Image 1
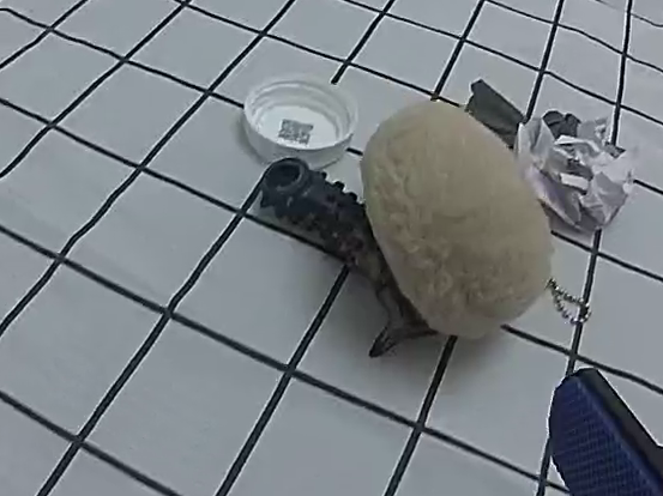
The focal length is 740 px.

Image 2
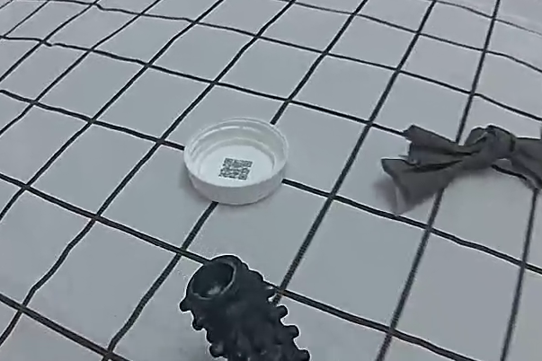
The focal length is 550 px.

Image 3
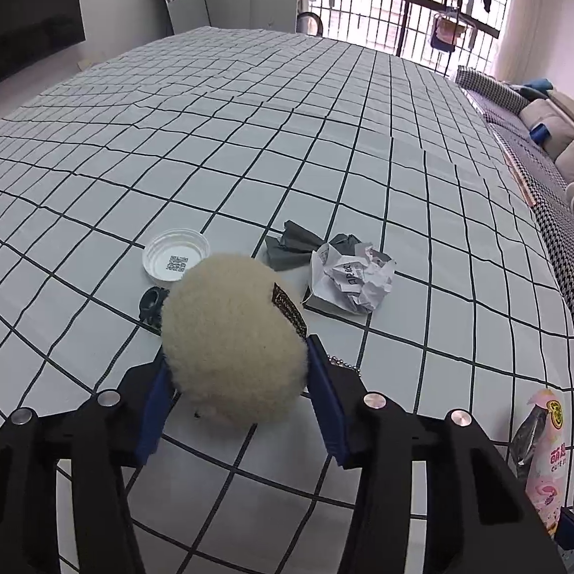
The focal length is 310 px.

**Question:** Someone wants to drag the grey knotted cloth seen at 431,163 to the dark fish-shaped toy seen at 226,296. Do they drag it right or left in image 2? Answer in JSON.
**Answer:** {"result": "left"}

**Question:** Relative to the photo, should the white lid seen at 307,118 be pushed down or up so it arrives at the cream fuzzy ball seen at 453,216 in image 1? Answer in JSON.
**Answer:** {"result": "down"}

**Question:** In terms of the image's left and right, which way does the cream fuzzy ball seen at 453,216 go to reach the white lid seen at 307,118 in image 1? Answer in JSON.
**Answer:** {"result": "left"}

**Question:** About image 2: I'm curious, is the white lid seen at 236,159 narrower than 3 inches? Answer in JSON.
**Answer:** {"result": true}

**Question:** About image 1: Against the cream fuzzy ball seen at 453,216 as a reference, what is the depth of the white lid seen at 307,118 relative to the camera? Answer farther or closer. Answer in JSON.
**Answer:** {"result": "farther"}

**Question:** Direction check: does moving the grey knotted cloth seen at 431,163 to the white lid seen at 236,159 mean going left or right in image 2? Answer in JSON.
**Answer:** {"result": "left"}

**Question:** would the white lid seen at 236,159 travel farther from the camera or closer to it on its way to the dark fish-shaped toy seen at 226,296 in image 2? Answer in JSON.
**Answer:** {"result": "closer"}

